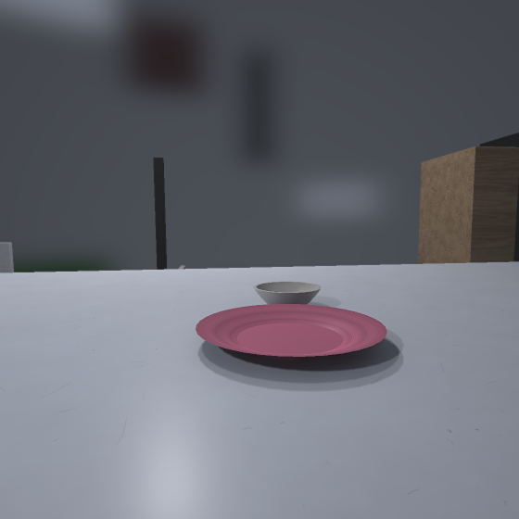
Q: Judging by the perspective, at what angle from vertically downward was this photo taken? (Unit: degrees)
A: 85 degrees
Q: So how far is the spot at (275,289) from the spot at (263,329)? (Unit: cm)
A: 16.5 cm
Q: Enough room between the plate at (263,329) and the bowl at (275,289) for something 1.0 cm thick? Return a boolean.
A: true
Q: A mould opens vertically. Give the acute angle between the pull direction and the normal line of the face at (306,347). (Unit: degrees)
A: 0 degrees
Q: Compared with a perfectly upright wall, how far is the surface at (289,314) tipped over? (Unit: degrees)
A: 70 degrees
